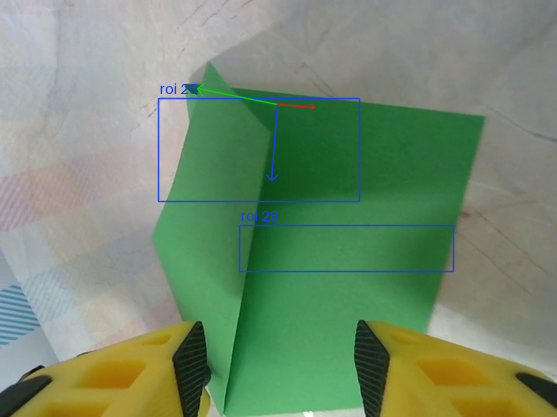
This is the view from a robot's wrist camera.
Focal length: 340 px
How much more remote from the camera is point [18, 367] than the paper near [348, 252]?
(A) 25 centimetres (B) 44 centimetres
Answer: B
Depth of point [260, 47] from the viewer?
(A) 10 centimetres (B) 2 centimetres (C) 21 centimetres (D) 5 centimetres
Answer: A
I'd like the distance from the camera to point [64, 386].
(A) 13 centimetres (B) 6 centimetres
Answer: B
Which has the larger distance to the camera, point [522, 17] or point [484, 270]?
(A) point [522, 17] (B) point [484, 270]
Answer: B
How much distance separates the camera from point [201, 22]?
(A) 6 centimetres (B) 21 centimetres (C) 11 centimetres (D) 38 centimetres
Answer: C
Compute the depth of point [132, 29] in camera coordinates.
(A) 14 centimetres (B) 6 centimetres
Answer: A
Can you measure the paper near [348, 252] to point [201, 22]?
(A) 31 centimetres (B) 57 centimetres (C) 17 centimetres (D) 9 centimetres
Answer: D
